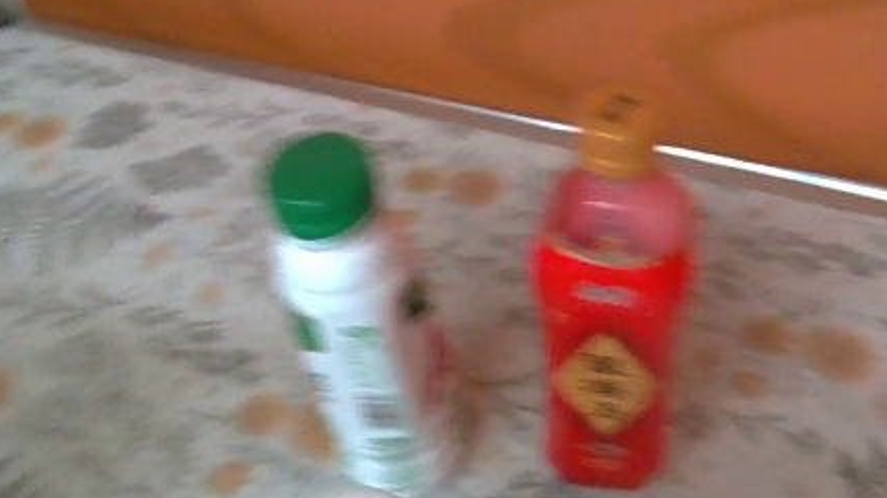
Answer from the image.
If the red bottle at 614,250 should be pushed away from the white bottle at 375,352, do the fingers go on its right or left side in the camera image?
=> left
Approaching the white bottle at 375,352 to sweep it over to the red bottle at 614,250: come at it from the left or right, in camera terms?
=> left
